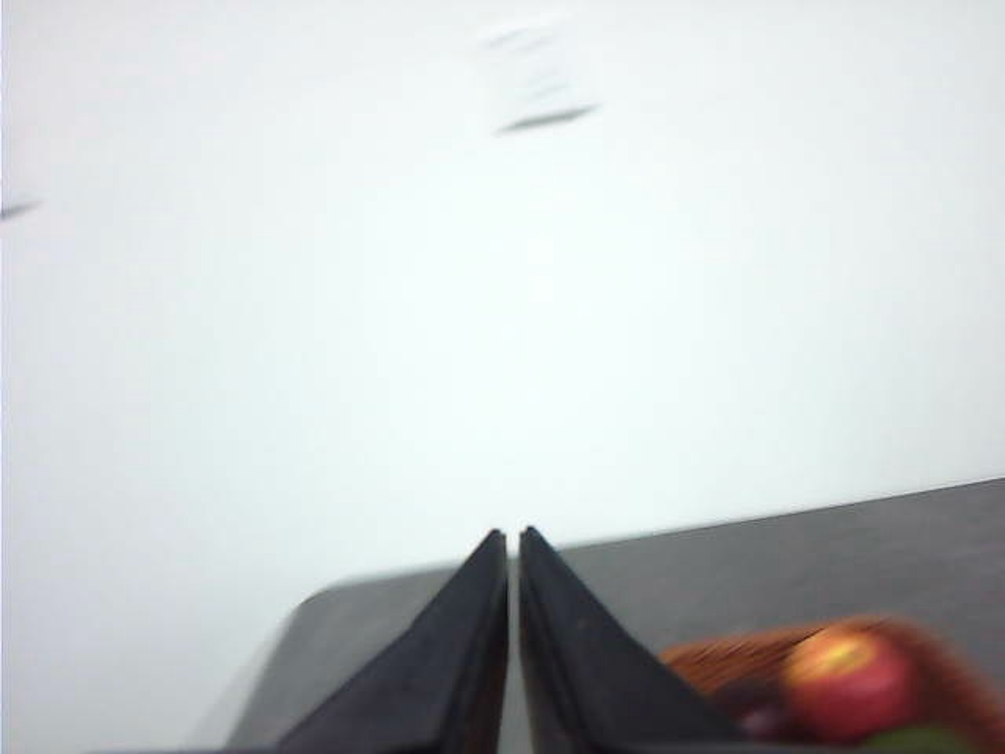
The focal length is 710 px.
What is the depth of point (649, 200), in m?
0.74
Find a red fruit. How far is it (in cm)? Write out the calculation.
Pixel: (850, 682)
Opposite edges: (790, 700), (910, 663)
Size in pixels = sqrt((910 - 790)^2 + (700 - 663)^2) = 126 px
Actual size: about 7.6 cm
Depth = focal length * actual size / size in pixels = 710 * 7.6 / 126 = 42.8 cm
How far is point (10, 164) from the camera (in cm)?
71.2
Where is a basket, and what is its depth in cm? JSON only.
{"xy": [961, 702], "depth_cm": 42.2}
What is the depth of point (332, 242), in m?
0.74
